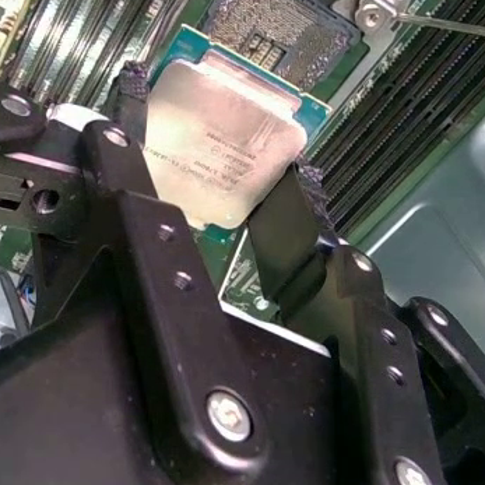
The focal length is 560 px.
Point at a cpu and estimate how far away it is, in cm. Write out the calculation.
Location: (218, 140)
Endpoints: (148, 93), (278, 178)
Span in pixels = sqrt((278 - 148)^2 + (178 - 93)^2) = 155 px
True span: about 4.2 cm
Depth = focal length * true span / span in pixels = 560 * 4.2 / 155 = 15.2 cm
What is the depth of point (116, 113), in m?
0.13
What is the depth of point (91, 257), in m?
0.09
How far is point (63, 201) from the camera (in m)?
0.10
